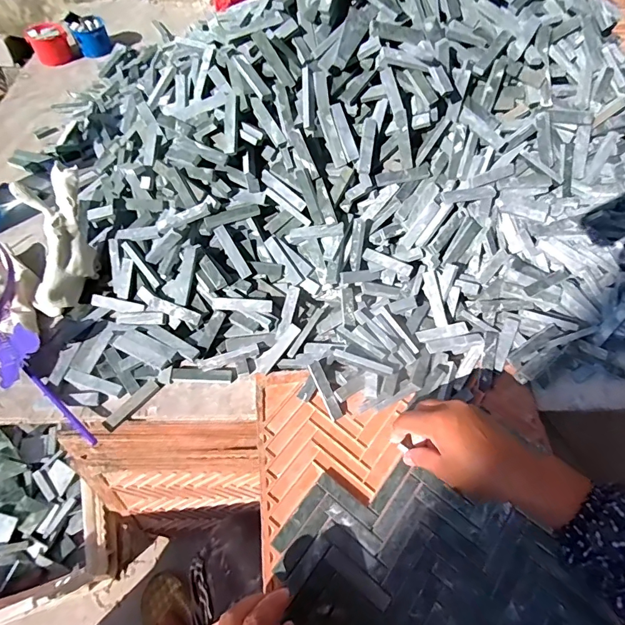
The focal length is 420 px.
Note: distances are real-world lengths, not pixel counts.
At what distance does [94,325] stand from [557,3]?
635 millimetres

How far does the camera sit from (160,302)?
1.495ft

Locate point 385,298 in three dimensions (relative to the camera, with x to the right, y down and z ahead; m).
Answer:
(0.084, -0.016, 0.484)

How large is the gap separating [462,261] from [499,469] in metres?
0.249

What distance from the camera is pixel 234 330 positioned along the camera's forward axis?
1.541ft

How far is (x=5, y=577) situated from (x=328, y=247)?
0.709 meters

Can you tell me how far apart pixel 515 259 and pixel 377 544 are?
332mm

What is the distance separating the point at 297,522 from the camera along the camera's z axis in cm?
38.1

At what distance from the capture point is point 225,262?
0.473m

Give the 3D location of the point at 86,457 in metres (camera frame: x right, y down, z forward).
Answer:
(-0.304, 0.195, 0.564)

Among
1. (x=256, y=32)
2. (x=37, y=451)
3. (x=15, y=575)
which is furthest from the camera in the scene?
(x=37, y=451)

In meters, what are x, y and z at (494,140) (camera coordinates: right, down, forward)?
(0.205, -0.194, 0.473)

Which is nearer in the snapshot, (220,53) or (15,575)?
(220,53)

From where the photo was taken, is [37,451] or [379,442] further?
[37,451]

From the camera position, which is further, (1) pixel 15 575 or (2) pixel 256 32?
(1) pixel 15 575

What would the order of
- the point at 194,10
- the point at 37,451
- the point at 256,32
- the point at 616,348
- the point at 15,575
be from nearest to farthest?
the point at 256,32 → the point at 616,348 → the point at 15,575 → the point at 37,451 → the point at 194,10

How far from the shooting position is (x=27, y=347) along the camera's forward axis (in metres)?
0.420

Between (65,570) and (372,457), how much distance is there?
604mm

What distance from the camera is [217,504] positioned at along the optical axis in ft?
2.187

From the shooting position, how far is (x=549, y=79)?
18.41 inches

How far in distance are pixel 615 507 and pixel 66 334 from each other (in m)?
0.516

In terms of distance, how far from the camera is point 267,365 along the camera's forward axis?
45.3cm

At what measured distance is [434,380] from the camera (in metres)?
0.435
